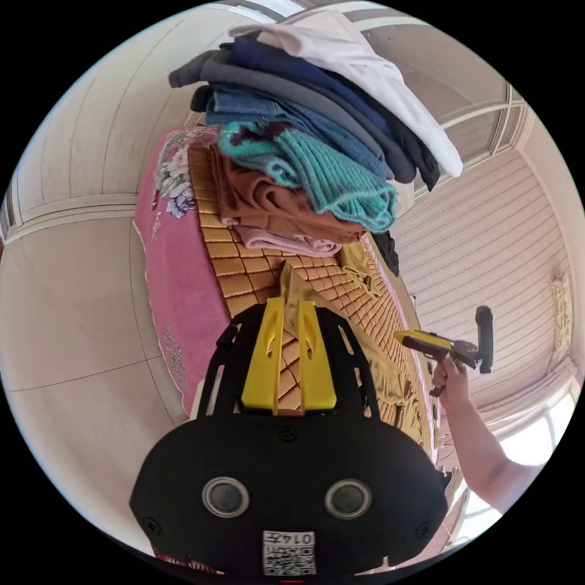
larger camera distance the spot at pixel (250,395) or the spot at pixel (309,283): the spot at pixel (309,283)
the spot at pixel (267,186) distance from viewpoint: 7 inches
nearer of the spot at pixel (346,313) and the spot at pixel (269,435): the spot at pixel (269,435)
